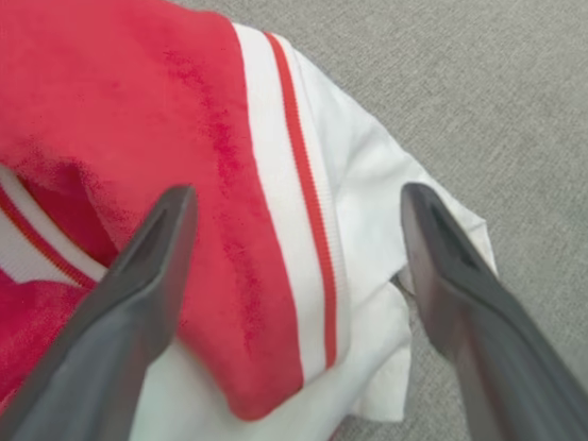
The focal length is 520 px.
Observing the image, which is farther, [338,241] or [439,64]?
[439,64]

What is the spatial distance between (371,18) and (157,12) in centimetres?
16.0

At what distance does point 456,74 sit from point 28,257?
205 mm

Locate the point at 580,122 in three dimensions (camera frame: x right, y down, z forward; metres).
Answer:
(0.145, -0.050, 0.263)

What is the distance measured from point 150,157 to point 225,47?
0.04 meters

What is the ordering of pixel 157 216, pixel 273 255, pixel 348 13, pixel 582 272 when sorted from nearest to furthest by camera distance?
pixel 157 216 < pixel 273 255 < pixel 582 272 < pixel 348 13

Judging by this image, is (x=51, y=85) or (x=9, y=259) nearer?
(x=51, y=85)

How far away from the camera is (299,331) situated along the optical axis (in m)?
0.12

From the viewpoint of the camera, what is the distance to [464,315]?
0.252 feet

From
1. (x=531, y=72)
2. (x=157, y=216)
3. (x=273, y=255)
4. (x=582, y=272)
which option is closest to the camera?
(x=157, y=216)

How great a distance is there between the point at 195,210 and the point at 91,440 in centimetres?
4.8

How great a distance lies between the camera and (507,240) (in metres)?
0.21

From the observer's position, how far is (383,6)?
0.26 m

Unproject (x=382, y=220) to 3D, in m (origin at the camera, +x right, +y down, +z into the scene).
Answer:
(0.025, 0.000, 0.149)

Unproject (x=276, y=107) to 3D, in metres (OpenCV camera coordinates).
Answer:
(-0.004, -0.027, 0.123)

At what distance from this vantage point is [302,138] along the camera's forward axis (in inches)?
4.90

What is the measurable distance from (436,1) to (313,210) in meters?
0.21

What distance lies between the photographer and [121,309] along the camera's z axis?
2.94 inches

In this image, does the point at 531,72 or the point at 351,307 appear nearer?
the point at 351,307

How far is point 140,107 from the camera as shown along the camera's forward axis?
105mm

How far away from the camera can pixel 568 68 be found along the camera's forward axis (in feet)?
0.93

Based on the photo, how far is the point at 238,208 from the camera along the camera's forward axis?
0.370 feet

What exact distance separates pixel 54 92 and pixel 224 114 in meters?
0.04
